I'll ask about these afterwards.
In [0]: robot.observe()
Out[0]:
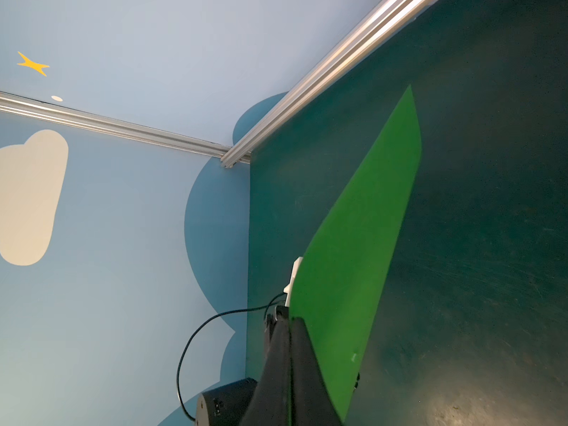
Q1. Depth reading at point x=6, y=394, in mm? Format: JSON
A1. {"estimate_mm": 534}

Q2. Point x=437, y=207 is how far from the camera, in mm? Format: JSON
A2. {"estimate_mm": 320}

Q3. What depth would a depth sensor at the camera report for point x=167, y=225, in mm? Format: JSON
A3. {"estimate_mm": 731}

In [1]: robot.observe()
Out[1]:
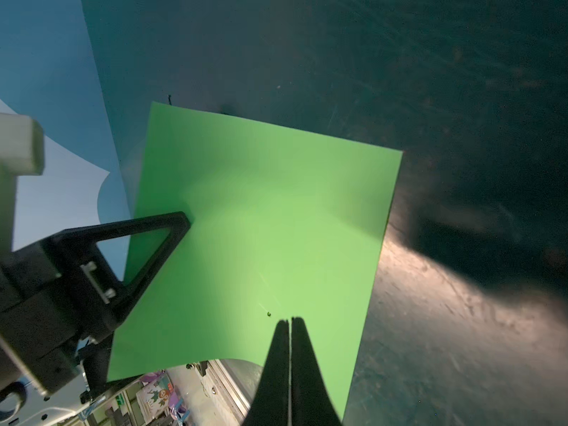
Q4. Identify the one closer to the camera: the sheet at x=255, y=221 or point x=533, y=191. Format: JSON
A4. {"estimate": "point x=533, y=191"}

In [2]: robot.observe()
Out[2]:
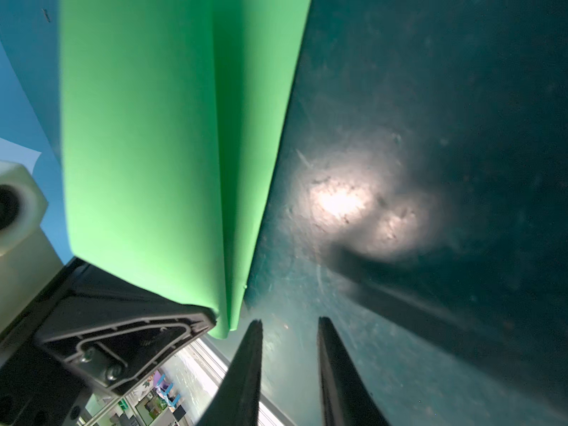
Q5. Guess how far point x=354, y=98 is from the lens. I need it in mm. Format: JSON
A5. {"estimate_mm": 69}

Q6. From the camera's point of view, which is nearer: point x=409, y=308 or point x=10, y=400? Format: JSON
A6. {"estimate": "point x=409, y=308"}

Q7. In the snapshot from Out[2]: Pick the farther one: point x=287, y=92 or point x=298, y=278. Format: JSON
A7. {"estimate": "point x=298, y=278"}

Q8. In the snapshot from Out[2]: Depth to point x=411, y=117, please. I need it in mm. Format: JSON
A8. {"estimate_mm": 62}

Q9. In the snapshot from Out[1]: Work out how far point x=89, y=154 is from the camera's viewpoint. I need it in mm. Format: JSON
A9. {"estimate_mm": 529}

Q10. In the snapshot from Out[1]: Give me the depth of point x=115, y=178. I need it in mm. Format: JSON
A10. {"estimate_mm": 577}

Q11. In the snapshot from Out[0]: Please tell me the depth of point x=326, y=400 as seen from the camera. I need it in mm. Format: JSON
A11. {"estimate_mm": 62}

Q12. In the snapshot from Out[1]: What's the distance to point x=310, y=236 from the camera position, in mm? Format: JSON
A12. {"estimate_mm": 142}

